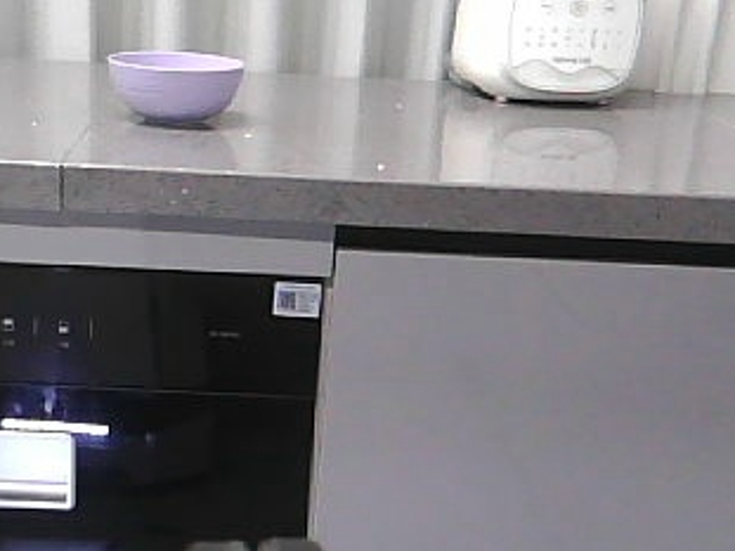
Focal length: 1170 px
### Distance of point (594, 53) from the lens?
55 in

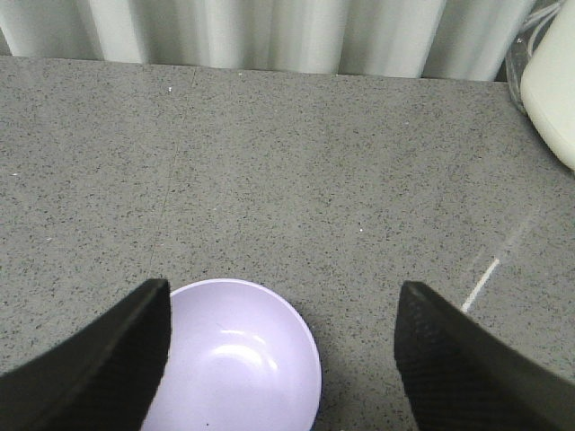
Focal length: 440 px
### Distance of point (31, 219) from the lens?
17 in

